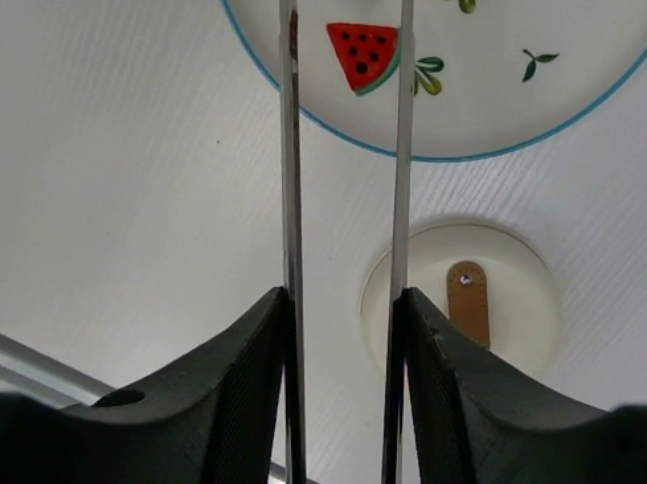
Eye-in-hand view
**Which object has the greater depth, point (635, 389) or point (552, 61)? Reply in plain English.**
Point (635, 389), by depth.

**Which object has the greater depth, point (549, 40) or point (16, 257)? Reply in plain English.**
Point (16, 257), by depth.

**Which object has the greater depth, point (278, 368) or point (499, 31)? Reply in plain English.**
Point (499, 31), by depth.

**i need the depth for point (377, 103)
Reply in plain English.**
The camera is 24.1 cm from point (377, 103).

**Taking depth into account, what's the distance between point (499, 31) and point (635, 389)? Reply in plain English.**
~22.1 cm

